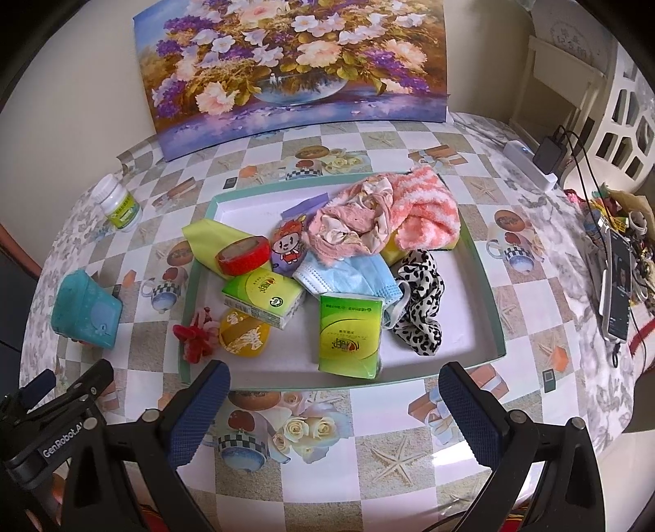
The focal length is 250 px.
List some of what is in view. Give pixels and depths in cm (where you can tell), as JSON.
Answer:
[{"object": "flower painting", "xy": [295, 61]}, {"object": "teal box", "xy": [84, 311]}, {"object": "red tape roll", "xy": [244, 256], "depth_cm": 21.6}, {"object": "blue face mask", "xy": [348, 278], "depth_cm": 20.3}, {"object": "leopard-print scrunchie", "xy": [422, 303], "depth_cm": 17.7}, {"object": "white pill bottle", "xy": [119, 205]}]

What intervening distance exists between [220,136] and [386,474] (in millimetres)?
576

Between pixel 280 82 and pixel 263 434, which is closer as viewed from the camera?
pixel 263 434

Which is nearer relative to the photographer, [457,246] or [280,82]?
[457,246]

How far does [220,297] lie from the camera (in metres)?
0.252

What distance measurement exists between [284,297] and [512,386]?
0.238 m

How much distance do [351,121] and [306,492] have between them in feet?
1.787

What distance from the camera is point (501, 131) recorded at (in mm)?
393

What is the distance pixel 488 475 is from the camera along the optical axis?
150 millimetres

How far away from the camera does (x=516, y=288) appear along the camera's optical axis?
0.234 m

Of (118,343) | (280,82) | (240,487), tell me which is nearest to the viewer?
(240,487)

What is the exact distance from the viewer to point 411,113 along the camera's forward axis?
0.382 meters

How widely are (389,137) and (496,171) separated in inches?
7.62

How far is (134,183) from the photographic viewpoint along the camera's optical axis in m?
0.402

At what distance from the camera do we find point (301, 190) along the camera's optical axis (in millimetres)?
295

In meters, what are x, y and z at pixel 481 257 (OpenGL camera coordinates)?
(0.174, 0.036, -0.254)

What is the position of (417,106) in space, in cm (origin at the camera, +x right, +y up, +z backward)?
(16.5, 35.1, -37.0)

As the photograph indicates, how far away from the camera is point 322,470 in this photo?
17.5 centimetres
